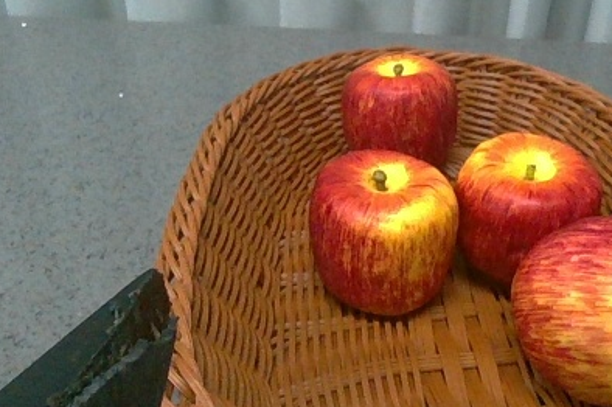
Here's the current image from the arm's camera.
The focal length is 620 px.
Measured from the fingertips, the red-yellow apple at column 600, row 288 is 139 millimeters away.
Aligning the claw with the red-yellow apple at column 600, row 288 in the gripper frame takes 75 millimeters to the right and 81 millimeters down.
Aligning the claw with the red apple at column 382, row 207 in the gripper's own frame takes 1 millimeter to the right and 84 millimeters down.
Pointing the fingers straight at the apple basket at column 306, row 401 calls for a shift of 30 millimeters to the left and 142 millimeters down.
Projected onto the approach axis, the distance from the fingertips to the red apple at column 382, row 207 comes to 137 millimeters.
